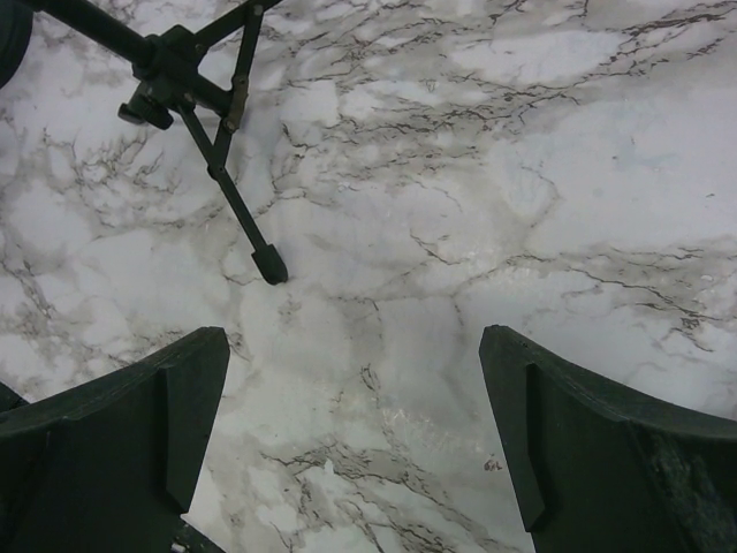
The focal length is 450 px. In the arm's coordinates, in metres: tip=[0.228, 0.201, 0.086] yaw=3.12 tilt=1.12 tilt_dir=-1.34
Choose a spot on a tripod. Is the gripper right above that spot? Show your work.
Tripod: at (165, 60)
Going straight down, the gripper lands at: (430, 346)
Offset right in the image: about -0.113 m
Offset up in the image: about 0.147 m
Image right, in the arm's axes = (cos(yaw), sin(yaw)) = (cos(3.12), sin(3.12)) = (-1.000, 0.022)
Image up, in the arm's axes = (-sin(yaw), cos(yaw)) = (-0.022, -1.000)
Move = offset right * image right + offset up * image up = -0.113 * (-1.000, 0.022) + 0.147 * (-0.022, -1.000) = (0.110, -0.149) m
New position = tip + move = (0.228, 0.201) + (0.110, -0.149) = (0.338, 0.052) m
Distance to move = sqrt(0.110^2 + (-0.149)^2) = 0.185 m
Lined up (within 0.02 m)? 0.185 >= 0.02, so no
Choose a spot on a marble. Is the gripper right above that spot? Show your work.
Marble: at (458, 167)
Going straight down, the gripper lands at: (430, 346)
Offset right in the image: about 0.019 m
Offset up in the image: about 0.084 m
Image right, in the arm's axes = (cos(yaw), sin(yaw)) = (cos(3.12), sin(3.12)) = (-1.000, 0.022)
Image up, in the arm's axes = (-sin(yaw), cos(yaw)) = (-0.022, -1.000)
Move = offset right * image right + offset up * image up = 0.019 * (-1.000, 0.022) + 0.084 * (-0.022, -1.000) = (-0.021, -0.084) m
New position = tip + move = (0.228, 0.201) + (-0.021, -0.084) = (0.207, 0.117) m
Distance to move = sqrt((-0.021)^2 + (-0.084)^2) = 0.087 m
Lined up (within 0.02 m)? 0.087 >= 0.02, so no
